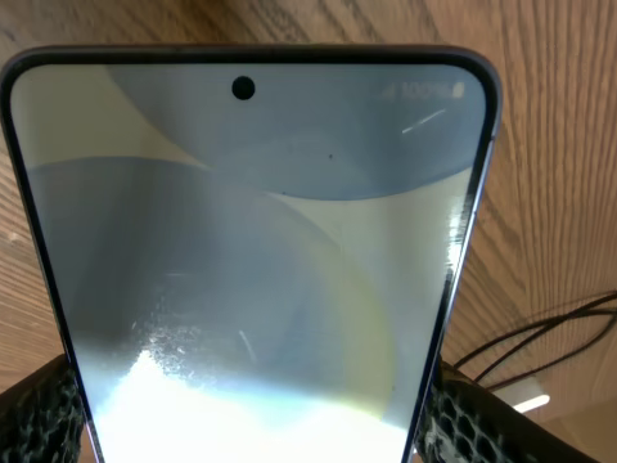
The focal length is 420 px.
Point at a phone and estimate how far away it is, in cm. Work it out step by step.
Pixel: (251, 179)
Edges: (39, 254), (463, 254)
Size in pixels = 463 - 39 = 424 px
Actual size: about 7.6 cm
Distance = focal length * actual size / size in pixels = 420 * 7.6 / 424 = 7.5 cm
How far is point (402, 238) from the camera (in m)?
0.071
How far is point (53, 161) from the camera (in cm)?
6.9
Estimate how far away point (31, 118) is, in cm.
6.6
